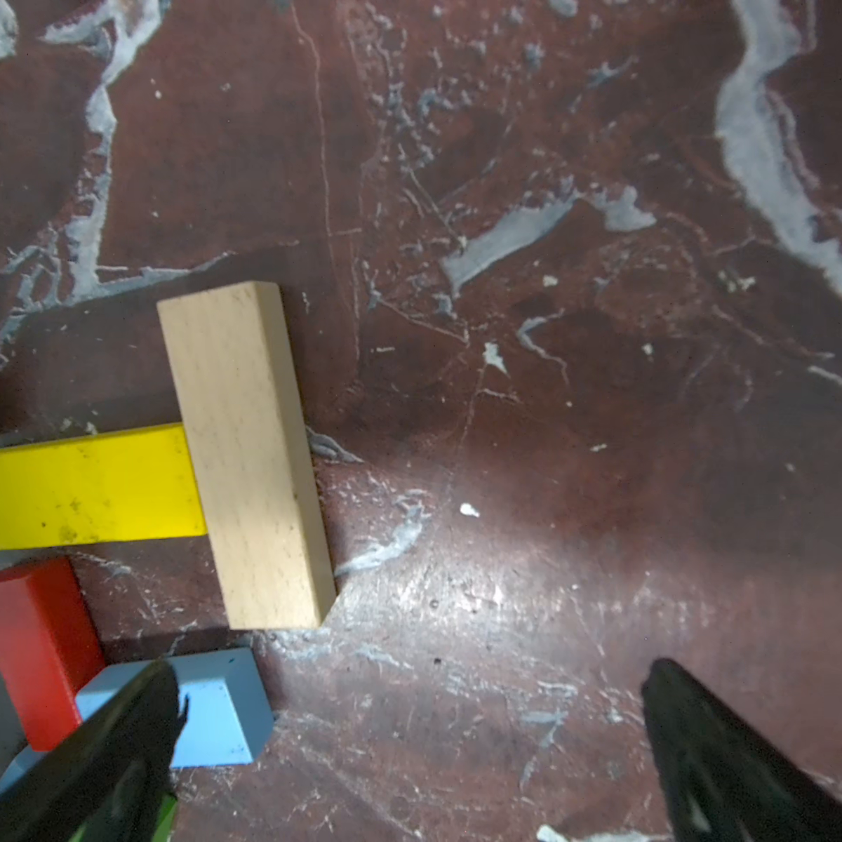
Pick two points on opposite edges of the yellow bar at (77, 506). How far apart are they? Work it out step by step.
True span ≈ 3.0 cm
Opposite edges: (68, 439), (83, 543)
Apparent span = √((83 - 68)² + (543 - 439)²) = 105 px
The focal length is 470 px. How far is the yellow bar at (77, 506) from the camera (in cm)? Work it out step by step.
Distance from the camera = focal length · true span / apparent span = 470 · 3.0 / 105 = 13.4 cm
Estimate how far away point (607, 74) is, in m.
0.107
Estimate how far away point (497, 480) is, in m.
0.129
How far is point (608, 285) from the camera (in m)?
0.114
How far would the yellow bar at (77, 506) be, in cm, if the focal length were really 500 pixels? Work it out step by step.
Distance from the camera = focal length · true span / apparent span = 500 · 3.0 / 105 = 14.3 cm
